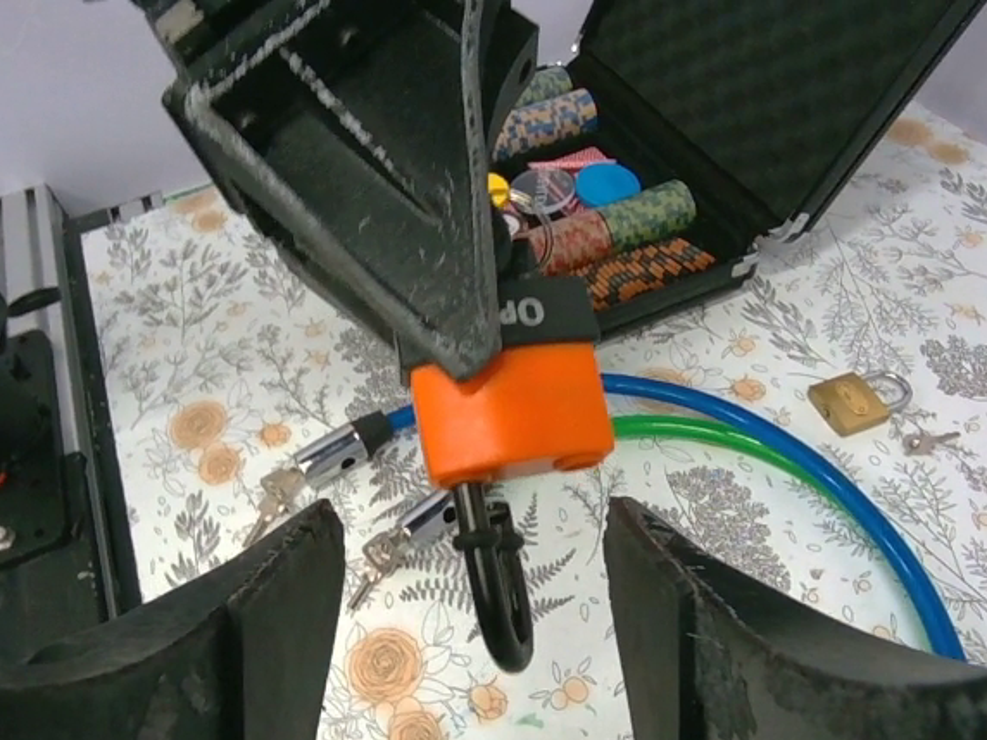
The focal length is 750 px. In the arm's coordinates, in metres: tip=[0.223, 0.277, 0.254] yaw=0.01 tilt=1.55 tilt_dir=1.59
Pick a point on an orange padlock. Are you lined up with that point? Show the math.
Orange padlock: pixel (508, 413)
Spot straight below the gripper: (478, 547)
Error right in the picture ≈ 0.008 m
Error up in the picture ≈ 0.021 m
Picture right, in the arm's axes = (cos(yaw), sin(yaw)) = (cos(0.01), sin(0.01)) = (1.000, 0.010)
Picture up, in the arm's axes = (-sin(yaw), cos(yaw)) = (-0.010, 1.000)
Move = error right × picture right + error up × picture up = 0.008 × (1.000, 0.010) + 0.021 × (-0.010, 1.000) = (0.008, 0.021) m
Goal = tip + move = (0.223, 0.277) + (0.008, 0.021) = (0.231, 0.298) m
Distance to move = √(0.008² + 0.021²) = 0.022 m
Lined up (within 0.02 m)? 0.022 ≥ 0.02, so no
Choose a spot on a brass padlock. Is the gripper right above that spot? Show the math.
Brass padlock: pixel (849, 402)
Spot straight below the gripper: (478, 547)
Error right in the picture ≈ 0.202 m
Error up in the picture ≈ 0.210 m
Picture right, in the arm's axes = (cos(yaw), sin(yaw)) = (cos(0.01), sin(0.01)) = (1.000, 0.010)
Picture up, in the arm's axes = (-sin(yaw), cos(yaw)) = (-0.010, 1.000)
Move = error right × picture right + error up × picture up = 0.202 × (1.000, 0.010) + 0.210 × (-0.010, 1.000) = (0.200, 0.212) m
Goal = tip + move = (0.223, 0.277) + (0.200, 0.212) = (0.423, 0.489) m
Distance to move = √(0.200² + 0.212²) = 0.291 m
Lined up (within 0.02 m)? 0.291 ≥ 0.02, so no
